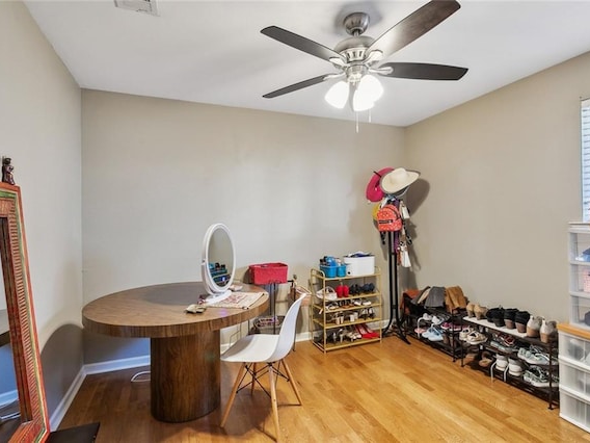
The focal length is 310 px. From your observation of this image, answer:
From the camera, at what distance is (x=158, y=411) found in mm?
2054

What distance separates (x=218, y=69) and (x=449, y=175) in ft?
8.36

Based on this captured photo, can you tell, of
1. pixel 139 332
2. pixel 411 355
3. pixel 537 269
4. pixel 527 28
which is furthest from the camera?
pixel 411 355

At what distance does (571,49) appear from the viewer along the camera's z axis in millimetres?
2134

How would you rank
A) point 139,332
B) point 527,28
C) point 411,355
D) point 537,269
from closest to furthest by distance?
1. point 139,332
2. point 527,28
3. point 537,269
4. point 411,355

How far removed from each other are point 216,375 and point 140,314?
2.50 ft

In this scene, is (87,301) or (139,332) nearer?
(139,332)

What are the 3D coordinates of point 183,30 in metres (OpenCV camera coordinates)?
(-0.67, -1.15, 1.86)

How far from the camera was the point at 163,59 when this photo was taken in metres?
2.20

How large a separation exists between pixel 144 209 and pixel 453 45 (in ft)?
9.09

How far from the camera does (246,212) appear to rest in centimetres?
321

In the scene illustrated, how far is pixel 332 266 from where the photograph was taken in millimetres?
3231

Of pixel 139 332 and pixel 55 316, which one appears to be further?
pixel 55 316

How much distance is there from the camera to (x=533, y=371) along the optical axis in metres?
2.37

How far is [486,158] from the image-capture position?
9.60 feet

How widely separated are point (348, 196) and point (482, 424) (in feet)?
7.85

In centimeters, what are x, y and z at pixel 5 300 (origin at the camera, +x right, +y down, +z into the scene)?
(-110, 30, 118)

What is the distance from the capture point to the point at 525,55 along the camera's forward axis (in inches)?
86.7

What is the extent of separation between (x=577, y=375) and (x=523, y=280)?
0.83m

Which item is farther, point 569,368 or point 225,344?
point 225,344

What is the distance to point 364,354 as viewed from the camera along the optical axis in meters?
3.07

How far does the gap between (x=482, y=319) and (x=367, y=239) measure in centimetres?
142

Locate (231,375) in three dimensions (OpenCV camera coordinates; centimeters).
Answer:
(-55, 133, 268)
